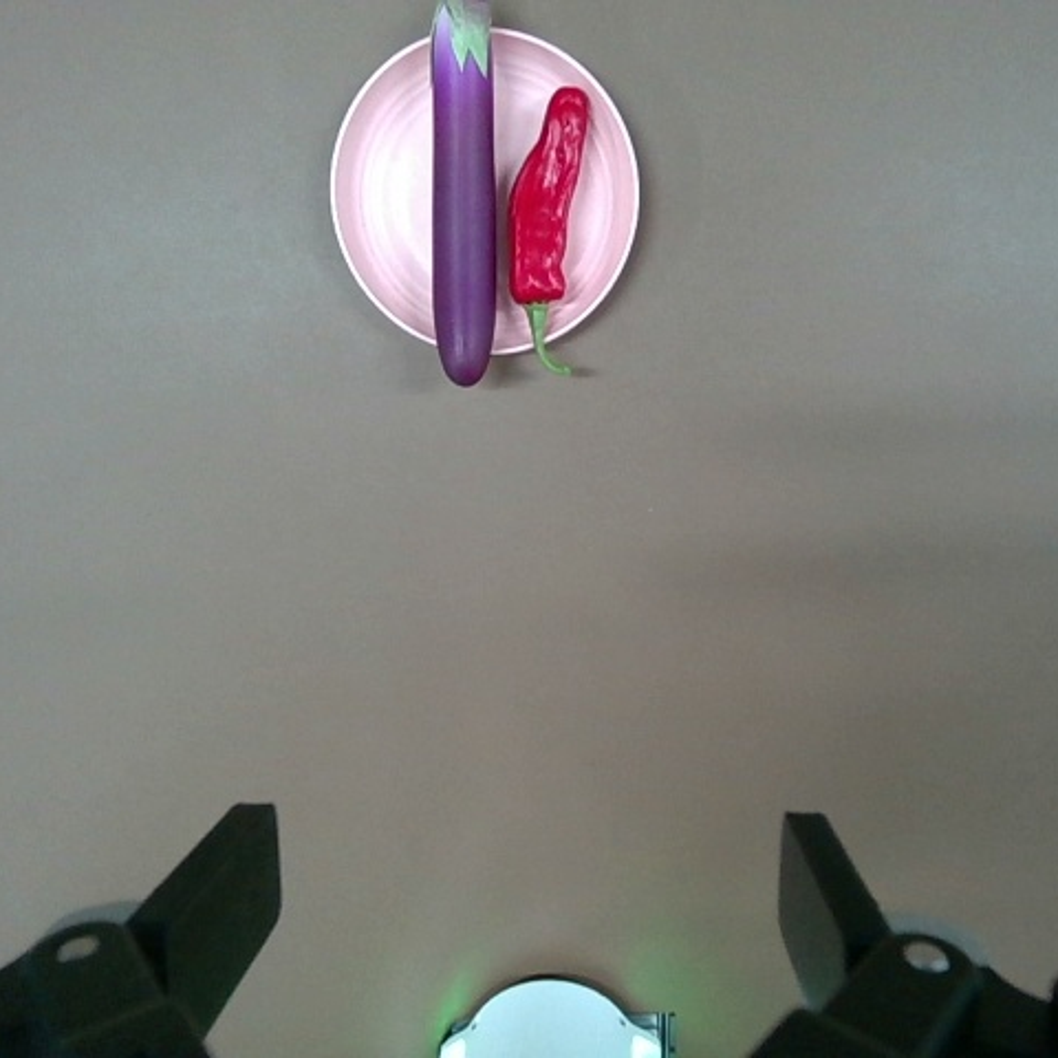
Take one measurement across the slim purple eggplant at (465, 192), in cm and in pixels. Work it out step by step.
Real span: about 3.8 cm
Edges: (432, 193), (493, 192)
Apparent span = sqrt((493 - 432)^2 + (193 - 192)^2) = 61 px
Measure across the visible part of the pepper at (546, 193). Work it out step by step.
Real span: about 15.4 cm
Edges: (535, 345), (554, 94)
Apparent span = sqrt((554 - 535)^2 + (345 - 94)^2) = 252 px
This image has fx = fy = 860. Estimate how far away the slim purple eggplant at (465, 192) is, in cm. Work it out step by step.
Distance = focal length * real span / apparent span = 860 * 3.8 / 61 = 53.6 cm
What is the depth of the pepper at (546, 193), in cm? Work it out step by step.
Distance = focal length * real span / apparent span = 860 * 15.4 / 252 = 52.6 cm
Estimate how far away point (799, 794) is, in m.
0.680
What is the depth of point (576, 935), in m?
0.713
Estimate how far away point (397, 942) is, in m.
0.715
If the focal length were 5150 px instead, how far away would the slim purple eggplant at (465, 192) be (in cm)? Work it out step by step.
Distance = focal length * real span / apparent span = 5150 * 3.8 / 61 = 320.8 cm
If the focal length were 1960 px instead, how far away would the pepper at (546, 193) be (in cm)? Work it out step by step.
Distance = focal length * real span / apparent span = 1960 * 15.4 / 252 = 119.8 cm
